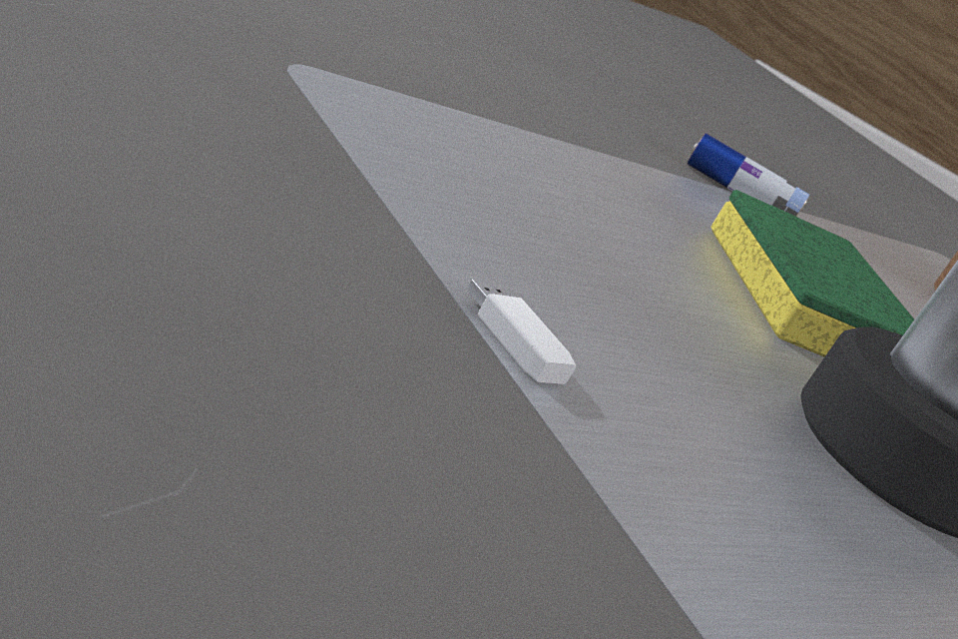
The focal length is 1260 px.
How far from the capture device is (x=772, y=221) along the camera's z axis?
0.619 metres

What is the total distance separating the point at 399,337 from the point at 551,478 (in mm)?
66

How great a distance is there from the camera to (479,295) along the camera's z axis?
42.6 centimetres

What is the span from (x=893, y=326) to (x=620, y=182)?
158mm

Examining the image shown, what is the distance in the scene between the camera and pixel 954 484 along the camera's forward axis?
0.440 m

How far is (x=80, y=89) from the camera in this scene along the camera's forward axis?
430 millimetres

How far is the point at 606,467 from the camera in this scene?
0.375 meters

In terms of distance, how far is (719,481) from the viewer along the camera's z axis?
0.403m

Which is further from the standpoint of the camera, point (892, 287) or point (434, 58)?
point (892, 287)

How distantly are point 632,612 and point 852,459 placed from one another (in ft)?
0.555

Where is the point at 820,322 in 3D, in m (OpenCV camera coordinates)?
(0.148, 0.002, 0.548)

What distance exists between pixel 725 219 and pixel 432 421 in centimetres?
32.3

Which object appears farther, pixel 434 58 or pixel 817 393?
pixel 434 58

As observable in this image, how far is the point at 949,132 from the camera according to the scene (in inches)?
135.44

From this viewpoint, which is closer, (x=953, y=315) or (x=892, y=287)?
(x=953, y=315)

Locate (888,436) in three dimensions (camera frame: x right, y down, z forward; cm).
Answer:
(14.4, 4.1, 44.6)

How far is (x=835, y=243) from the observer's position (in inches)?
25.24
